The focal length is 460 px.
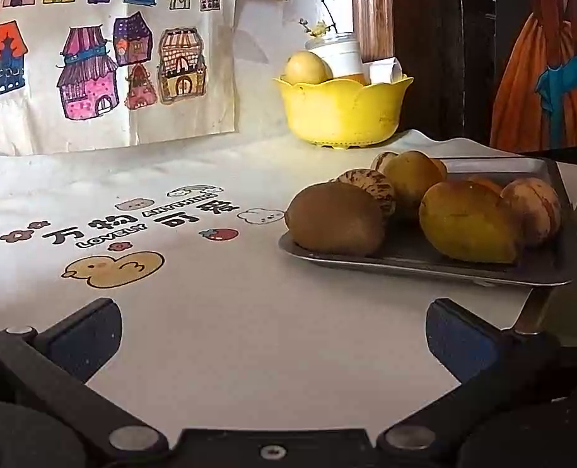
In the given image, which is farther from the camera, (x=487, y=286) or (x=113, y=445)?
(x=487, y=286)

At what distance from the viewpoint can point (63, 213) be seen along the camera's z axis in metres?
0.413

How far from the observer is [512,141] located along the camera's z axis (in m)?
1.001

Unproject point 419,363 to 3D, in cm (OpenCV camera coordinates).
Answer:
(6.0, 6.0, 20.6)

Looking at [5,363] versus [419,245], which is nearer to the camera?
[5,363]

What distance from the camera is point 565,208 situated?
31.3 centimetres

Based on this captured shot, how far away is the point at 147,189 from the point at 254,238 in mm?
189

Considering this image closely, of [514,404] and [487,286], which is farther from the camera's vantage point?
[487,286]

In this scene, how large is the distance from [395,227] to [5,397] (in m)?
0.316

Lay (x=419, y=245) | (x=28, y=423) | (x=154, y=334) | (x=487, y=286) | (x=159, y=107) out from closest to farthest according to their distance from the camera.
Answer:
(x=28, y=423) < (x=154, y=334) < (x=487, y=286) < (x=419, y=245) < (x=159, y=107)

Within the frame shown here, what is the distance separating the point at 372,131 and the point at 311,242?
38.7 centimetres

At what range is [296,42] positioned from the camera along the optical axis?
74.2 centimetres

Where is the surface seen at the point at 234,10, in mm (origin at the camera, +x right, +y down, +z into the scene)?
(-78, -328, 637)

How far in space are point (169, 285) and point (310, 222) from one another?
9.7 cm

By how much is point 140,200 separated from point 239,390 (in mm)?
310

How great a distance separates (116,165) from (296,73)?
0.264m

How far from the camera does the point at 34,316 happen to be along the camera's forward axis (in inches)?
9.51

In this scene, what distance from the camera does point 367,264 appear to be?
11.10 inches

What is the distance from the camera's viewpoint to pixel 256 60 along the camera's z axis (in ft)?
2.266

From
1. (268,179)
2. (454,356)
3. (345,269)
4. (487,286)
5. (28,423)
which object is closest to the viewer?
(28,423)

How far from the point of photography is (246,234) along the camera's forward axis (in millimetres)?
366

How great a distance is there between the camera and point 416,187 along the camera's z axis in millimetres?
352

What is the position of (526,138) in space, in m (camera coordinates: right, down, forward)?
(0.576, -0.217, 1.020)
